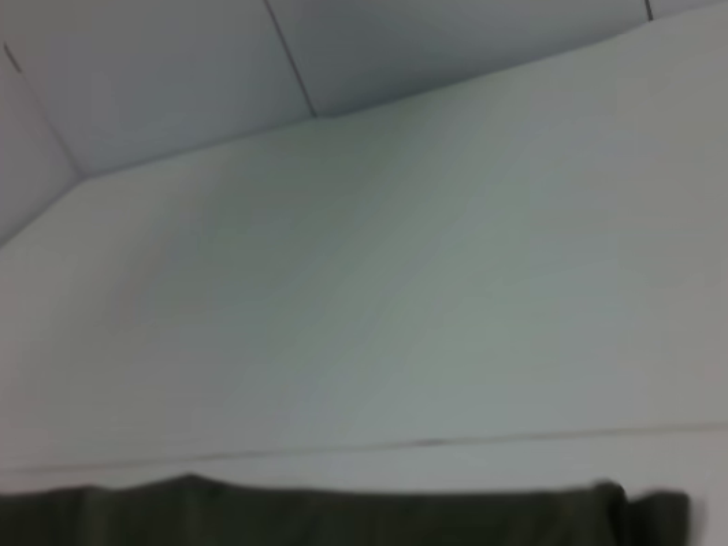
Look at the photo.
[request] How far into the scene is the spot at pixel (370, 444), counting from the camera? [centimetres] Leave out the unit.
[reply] 44.3
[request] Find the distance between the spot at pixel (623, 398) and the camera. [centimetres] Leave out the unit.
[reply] 40.0
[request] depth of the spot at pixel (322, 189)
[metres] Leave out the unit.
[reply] 0.807
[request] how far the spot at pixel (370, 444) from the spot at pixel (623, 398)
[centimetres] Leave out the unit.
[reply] 13.2
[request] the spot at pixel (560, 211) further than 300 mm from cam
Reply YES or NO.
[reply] YES.
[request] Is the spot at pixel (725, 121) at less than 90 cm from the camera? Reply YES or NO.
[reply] YES.
